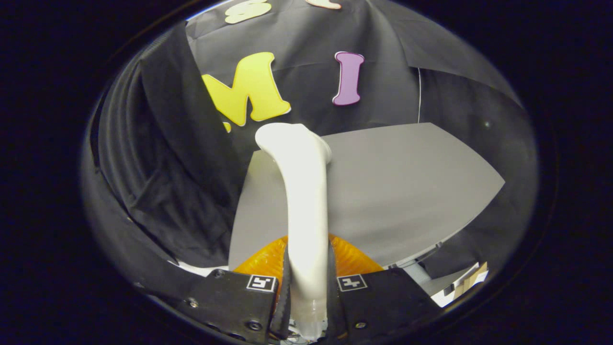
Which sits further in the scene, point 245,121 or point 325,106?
point 325,106

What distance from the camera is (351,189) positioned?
20.7 cm

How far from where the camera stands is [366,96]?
597 mm

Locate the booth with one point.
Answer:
(306,57)

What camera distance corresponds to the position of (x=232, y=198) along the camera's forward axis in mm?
223

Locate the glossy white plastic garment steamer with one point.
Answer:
(304, 191)

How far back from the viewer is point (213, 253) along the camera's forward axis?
0.204m

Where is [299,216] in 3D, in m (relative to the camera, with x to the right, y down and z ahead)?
(-0.009, 0.038, 0.118)

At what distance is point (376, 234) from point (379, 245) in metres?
0.016

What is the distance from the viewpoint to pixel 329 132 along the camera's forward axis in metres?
0.699

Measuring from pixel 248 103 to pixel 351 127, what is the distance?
0.487 meters

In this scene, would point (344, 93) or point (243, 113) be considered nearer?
point (243, 113)

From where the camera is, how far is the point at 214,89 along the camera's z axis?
398 mm

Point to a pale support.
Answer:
[417,273]

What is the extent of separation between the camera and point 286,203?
8.14 inches

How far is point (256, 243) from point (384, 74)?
0.808m

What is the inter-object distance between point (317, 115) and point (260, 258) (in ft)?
2.126

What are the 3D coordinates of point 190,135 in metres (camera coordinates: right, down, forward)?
(-0.150, -0.056, 0.142)

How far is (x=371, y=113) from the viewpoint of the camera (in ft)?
2.167
